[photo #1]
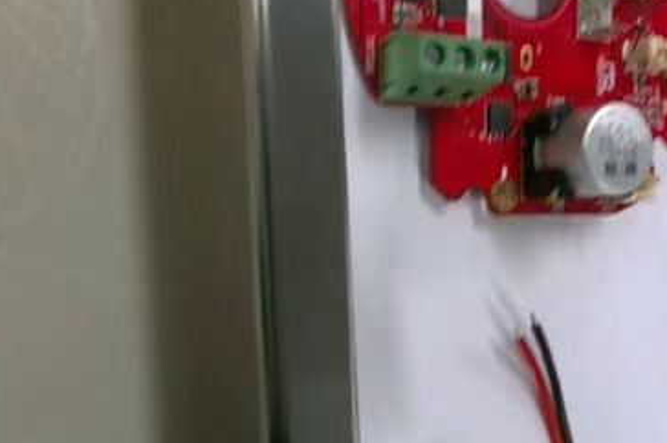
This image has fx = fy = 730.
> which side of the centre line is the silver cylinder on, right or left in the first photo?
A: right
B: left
A
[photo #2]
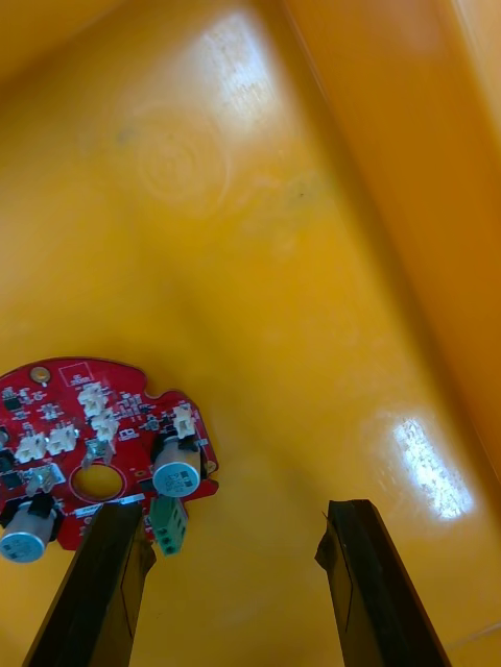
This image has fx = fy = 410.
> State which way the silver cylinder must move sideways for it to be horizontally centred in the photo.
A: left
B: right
B
